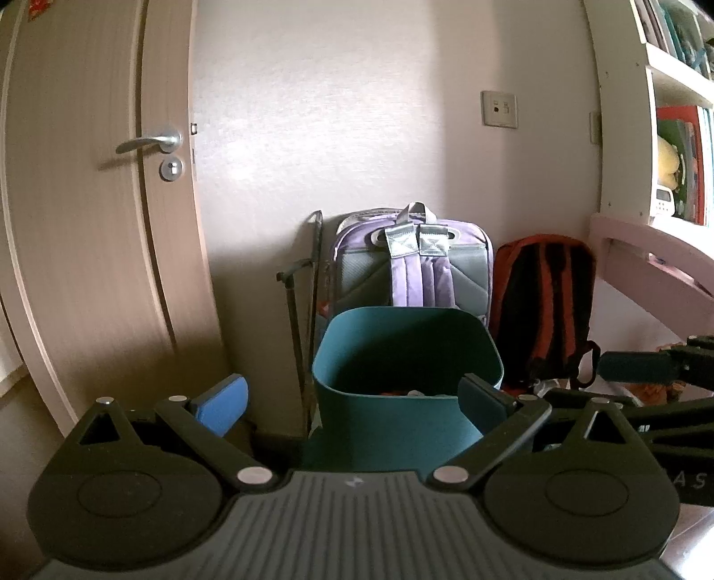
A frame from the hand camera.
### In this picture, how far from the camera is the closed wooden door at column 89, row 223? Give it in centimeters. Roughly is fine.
The camera sees the closed wooden door at column 89, row 223 at a depth of 61 centimeters.

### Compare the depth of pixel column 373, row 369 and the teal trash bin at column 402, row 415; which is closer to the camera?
Measured from the camera, the closer of pixel column 373, row 369 and the teal trash bin at column 402, row 415 is the teal trash bin at column 402, row 415.

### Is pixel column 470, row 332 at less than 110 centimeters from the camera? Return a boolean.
true

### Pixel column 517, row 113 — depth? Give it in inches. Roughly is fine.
Looking through the camera, pixel column 517, row 113 is about 24 inches away.

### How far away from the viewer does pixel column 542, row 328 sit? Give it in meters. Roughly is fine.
Seen from the camera, pixel column 542, row 328 lies at a depth of 0.66 meters.

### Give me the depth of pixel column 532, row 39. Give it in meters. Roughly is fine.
The camera is separated from pixel column 532, row 39 by 0.53 meters.

